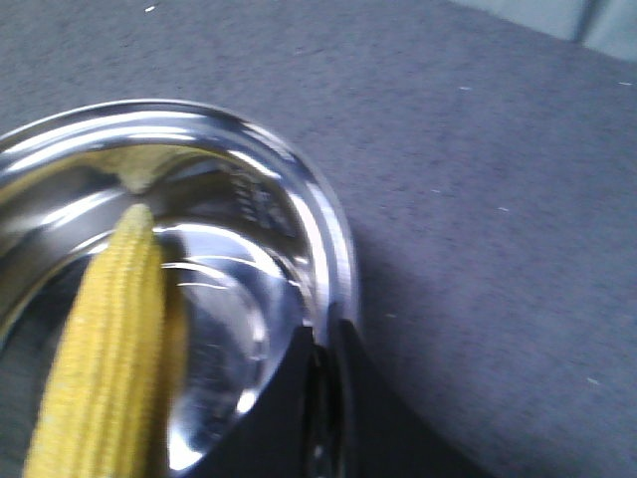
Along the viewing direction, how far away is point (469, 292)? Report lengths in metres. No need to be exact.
0.33 m.
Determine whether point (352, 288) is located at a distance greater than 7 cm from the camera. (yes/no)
Yes.
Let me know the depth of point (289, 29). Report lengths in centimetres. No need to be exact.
49 cm.
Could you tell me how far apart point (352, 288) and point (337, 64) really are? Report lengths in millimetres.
343 mm.
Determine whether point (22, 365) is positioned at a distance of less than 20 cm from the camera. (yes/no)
No.
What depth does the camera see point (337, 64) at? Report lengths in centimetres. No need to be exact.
46 cm.
